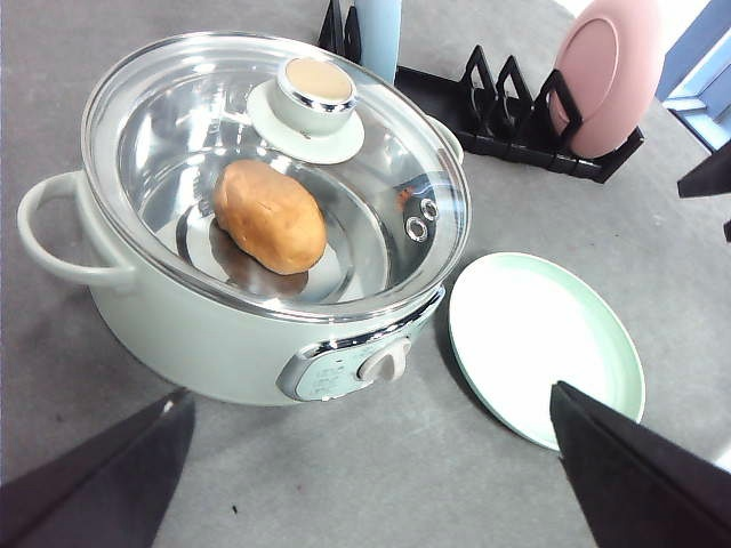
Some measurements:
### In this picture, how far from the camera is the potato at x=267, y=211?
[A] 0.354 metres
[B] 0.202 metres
A

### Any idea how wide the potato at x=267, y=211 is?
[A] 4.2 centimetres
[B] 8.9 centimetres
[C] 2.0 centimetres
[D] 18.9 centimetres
B

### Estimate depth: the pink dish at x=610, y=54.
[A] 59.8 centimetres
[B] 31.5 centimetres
A

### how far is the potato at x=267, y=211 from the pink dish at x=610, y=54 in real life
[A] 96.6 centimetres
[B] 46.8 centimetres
B

